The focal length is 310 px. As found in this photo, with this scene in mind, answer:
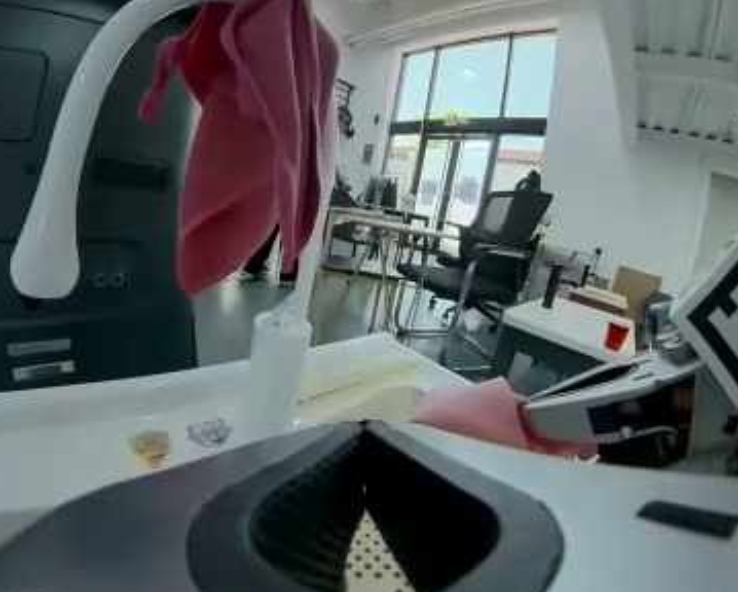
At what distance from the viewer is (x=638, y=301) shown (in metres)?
3.12

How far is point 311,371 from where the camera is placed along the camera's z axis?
381 mm

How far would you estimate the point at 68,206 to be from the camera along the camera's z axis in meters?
0.09

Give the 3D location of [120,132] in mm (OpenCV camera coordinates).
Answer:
(-353, -225, 327)

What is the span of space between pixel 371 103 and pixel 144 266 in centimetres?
655.6

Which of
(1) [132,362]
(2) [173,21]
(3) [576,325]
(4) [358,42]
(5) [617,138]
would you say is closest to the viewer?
(2) [173,21]

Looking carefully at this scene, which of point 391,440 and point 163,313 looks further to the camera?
point 163,313

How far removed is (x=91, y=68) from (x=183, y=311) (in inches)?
20.93

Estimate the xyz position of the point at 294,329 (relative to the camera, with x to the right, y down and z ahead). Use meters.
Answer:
(-0.068, 0.032, 0.281)

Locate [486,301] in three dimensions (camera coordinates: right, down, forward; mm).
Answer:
(557, 30, 1438)

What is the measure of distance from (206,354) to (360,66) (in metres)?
6.62

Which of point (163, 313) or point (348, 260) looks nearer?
point (163, 313)

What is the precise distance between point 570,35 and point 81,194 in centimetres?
549.9

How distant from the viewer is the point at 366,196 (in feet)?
19.17

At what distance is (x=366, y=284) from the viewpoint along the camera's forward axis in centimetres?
163.0

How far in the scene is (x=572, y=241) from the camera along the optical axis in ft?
12.08

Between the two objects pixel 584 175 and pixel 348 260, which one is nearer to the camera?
pixel 348 260

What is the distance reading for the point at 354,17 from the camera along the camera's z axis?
15.875 feet

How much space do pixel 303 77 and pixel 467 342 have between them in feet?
6.21

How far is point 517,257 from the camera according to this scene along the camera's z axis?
4.762 feet

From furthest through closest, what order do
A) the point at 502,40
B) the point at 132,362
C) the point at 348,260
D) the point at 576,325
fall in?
the point at 502,40
the point at 348,260
the point at 576,325
the point at 132,362

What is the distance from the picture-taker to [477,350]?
1779 millimetres

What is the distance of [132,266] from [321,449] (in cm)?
48.6
